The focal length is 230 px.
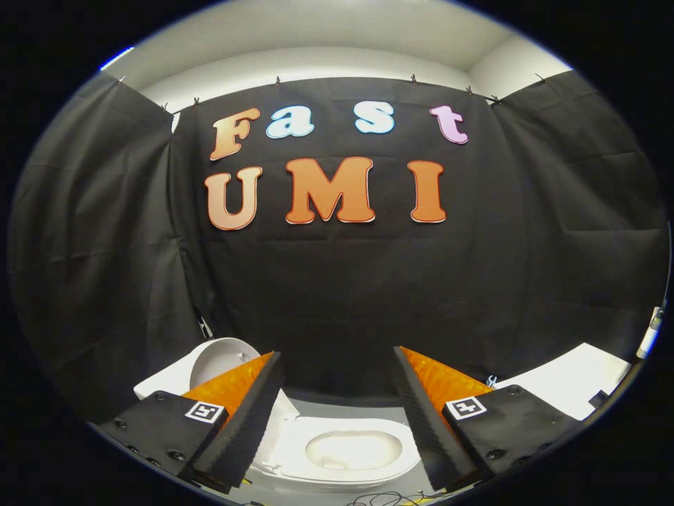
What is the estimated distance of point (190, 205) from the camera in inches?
42.86

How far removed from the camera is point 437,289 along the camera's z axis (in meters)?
1.020

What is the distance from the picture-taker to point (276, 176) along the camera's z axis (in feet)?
3.381

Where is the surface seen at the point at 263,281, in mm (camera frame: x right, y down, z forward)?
(-375, 166, 1108)

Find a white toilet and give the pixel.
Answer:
[305,431]

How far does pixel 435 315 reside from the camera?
1035 mm

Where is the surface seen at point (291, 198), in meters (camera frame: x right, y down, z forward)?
(-0.215, -0.297, 1.034)

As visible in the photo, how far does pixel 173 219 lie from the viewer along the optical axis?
1.079m

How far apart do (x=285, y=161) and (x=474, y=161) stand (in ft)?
3.261

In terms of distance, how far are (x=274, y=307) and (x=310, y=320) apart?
0.204m

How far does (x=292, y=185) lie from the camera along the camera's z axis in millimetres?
1029

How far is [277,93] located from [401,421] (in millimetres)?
2483

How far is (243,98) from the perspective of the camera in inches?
39.52

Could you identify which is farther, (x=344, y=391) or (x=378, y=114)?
(x=344, y=391)

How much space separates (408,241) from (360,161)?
1.602ft

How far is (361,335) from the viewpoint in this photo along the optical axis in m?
1.092

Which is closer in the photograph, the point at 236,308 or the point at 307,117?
the point at 307,117
